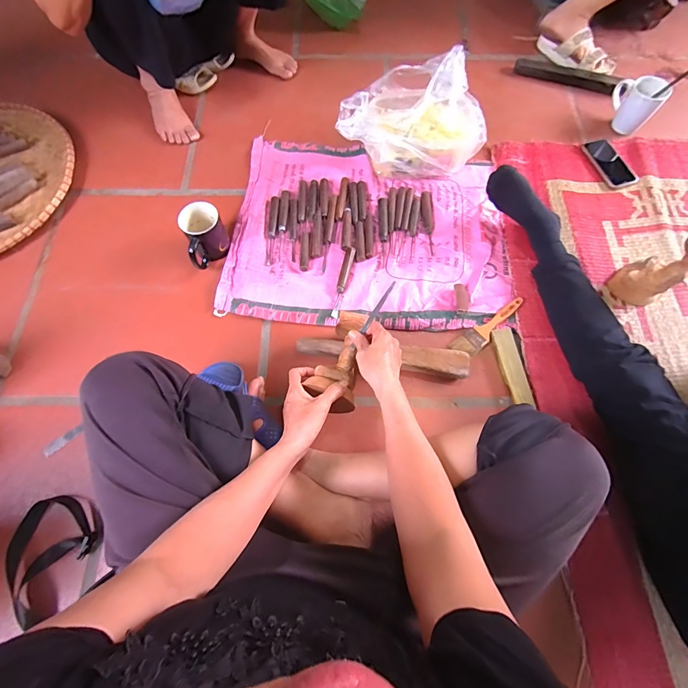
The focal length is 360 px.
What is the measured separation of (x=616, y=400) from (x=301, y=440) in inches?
20.83

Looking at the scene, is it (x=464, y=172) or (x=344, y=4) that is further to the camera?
(x=344, y=4)

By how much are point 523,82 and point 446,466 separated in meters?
1.12

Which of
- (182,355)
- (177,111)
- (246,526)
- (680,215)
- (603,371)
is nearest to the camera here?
(246,526)

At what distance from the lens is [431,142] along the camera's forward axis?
0.80 metres

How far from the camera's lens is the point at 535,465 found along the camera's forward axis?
0.43 meters

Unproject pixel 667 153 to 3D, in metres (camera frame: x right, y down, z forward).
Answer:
(0.818, -0.483, 0.910)

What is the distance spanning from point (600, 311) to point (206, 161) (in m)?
0.96

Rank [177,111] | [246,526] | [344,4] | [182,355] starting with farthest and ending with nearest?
[344,4] > [177,111] > [182,355] > [246,526]

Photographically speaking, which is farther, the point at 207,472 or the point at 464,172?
the point at 464,172

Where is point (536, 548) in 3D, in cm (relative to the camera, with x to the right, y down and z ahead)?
(22.3, 23.7, 41.6)

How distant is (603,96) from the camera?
0.98 m

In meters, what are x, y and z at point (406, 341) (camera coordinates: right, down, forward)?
(0.128, -0.006, 0.737)

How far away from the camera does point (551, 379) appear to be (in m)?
0.70

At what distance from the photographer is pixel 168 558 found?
39.6 cm

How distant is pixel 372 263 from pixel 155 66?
64.4 cm

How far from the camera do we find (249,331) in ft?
2.44

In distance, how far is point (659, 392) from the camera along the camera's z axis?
572 millimetres

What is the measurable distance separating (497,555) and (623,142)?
3.515 feet

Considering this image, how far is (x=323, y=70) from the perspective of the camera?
103.2 centimetres

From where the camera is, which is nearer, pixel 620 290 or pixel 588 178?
pixel 620 290

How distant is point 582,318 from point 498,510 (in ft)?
1.35

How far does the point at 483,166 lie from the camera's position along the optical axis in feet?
2.95
